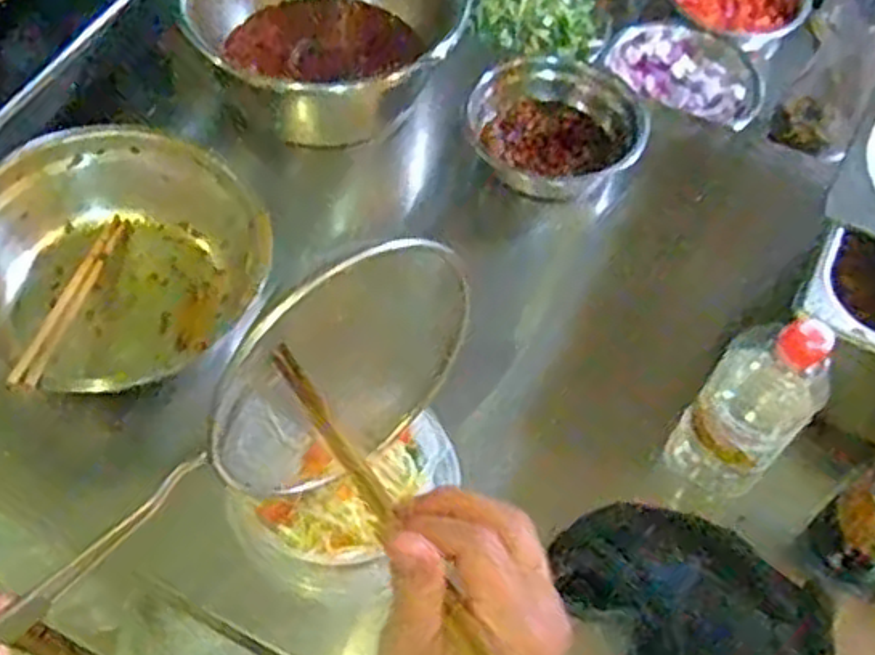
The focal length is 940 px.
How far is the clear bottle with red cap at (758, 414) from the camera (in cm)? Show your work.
Opposite edges: (823, 322), (666, 501)
Physical size ≈ 16.9 cm
Size in pixels = sqrt((823 - 666)^2 + (501 - 322)^2) = 238 px
Distance from the camera = focal length * physical size / size in pixels = 940 * 16.9 / 238 = 66.7 cm
